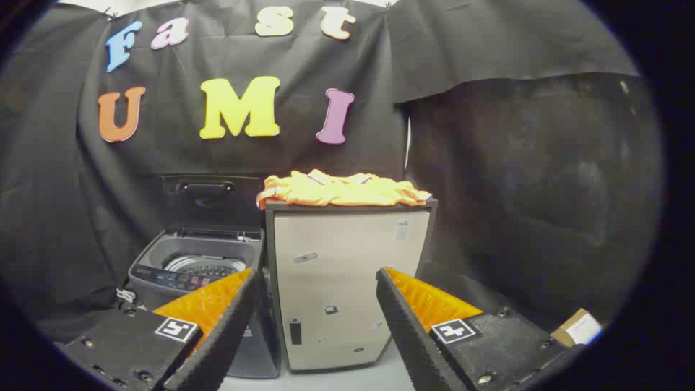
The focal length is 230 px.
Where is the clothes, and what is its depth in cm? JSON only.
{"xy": [342, 189], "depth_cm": 54.5}
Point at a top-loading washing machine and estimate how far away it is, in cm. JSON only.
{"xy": [193, 265], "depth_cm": 64.5}
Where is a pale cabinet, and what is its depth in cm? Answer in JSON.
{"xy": [345, 287], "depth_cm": 51.3}
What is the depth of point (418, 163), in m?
0.994
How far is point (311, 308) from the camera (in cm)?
51.6
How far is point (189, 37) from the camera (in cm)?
79.5
